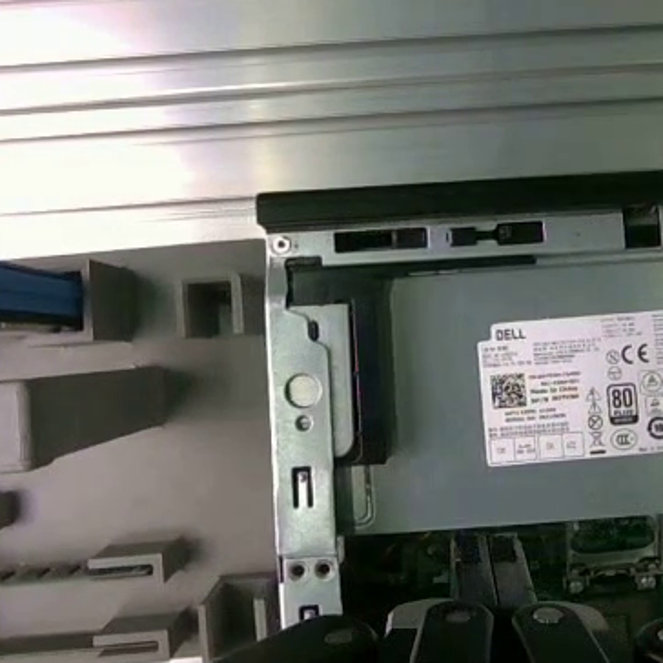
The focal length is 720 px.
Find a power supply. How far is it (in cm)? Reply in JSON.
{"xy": [567, 396], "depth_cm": 21.6}
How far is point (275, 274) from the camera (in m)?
0.21
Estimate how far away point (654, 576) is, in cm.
34.7
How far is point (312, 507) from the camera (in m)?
0.20
